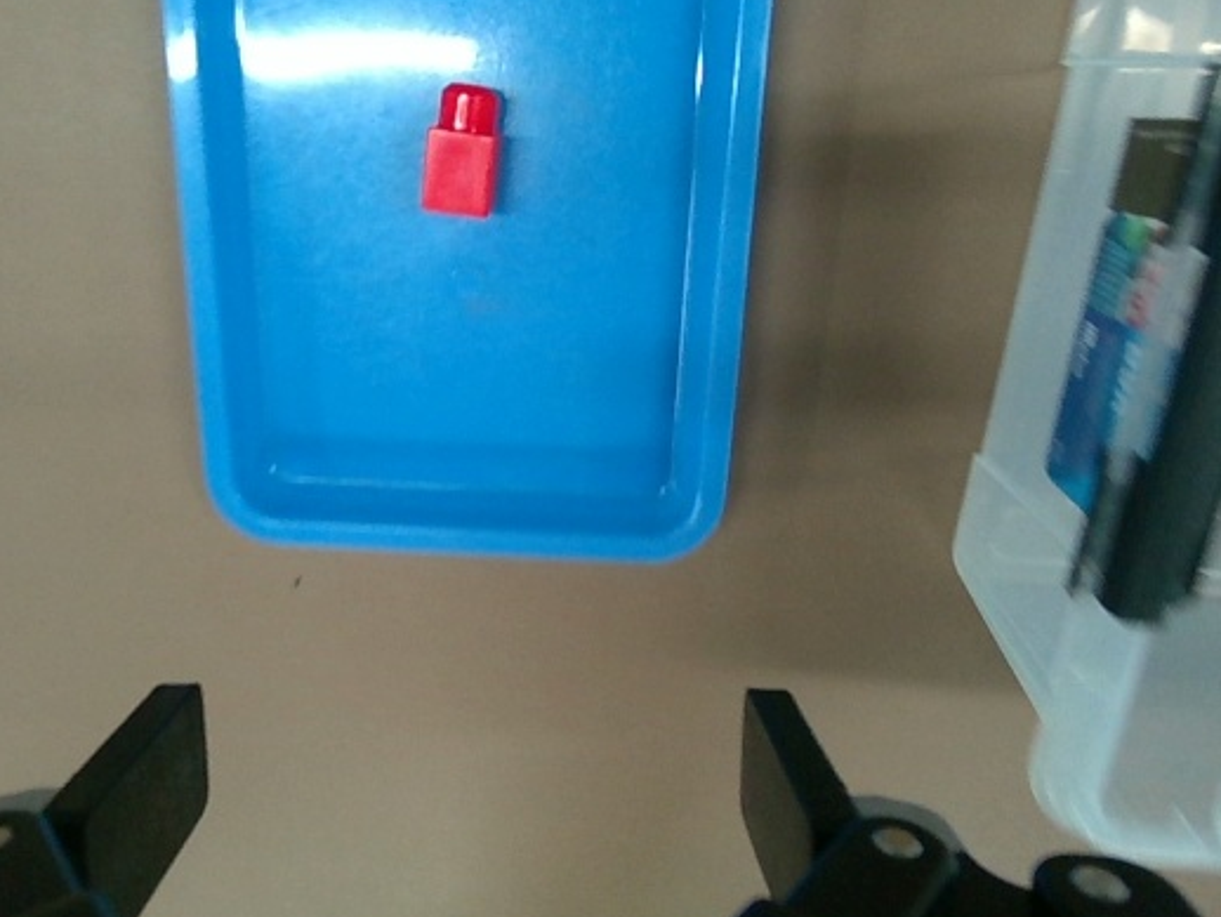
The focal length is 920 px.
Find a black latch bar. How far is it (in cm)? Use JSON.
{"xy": [1184, 411], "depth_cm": 28.7}
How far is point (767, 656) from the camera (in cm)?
51.8
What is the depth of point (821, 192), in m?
0.438
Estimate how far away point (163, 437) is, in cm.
49.3
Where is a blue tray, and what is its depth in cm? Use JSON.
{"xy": [470, 526], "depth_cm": 47.3}
